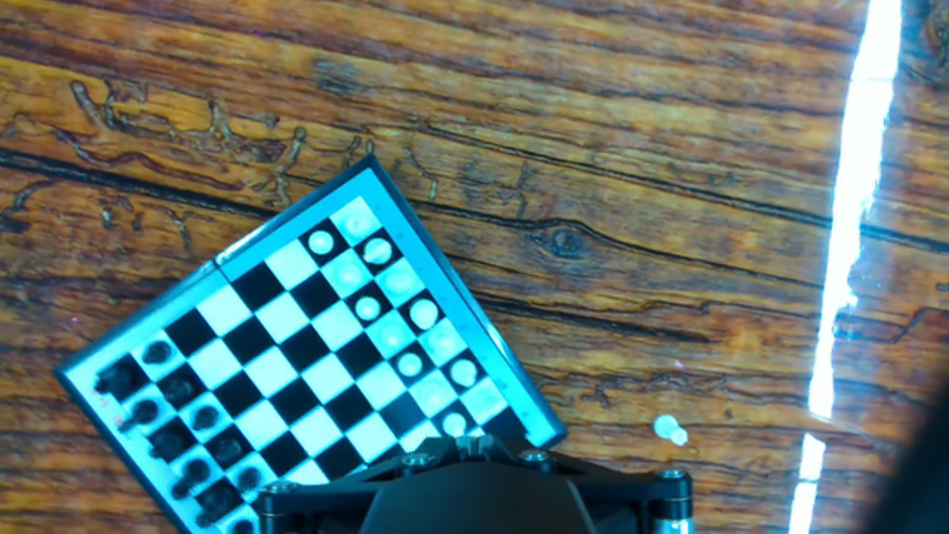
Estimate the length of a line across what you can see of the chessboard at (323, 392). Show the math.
Actual size ≈ 21.8 cm
Edge pixels: (161, 507), (467, 292)
Size in the image = √((467 − 161)² + (507 − 292)²) = 374 px
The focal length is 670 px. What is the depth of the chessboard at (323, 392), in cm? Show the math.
Depth = focal length × actual size ÷ size in the image = 670 × 21.8 ÷ 374 = 39.1 cm
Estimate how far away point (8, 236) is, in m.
0.388
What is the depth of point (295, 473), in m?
0.400
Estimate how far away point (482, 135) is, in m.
0.418
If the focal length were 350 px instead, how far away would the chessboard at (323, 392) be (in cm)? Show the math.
Depth = focal length × actual size ÷ size in the image = 350 × 21.8 ÷ 374 = 20.4 cm
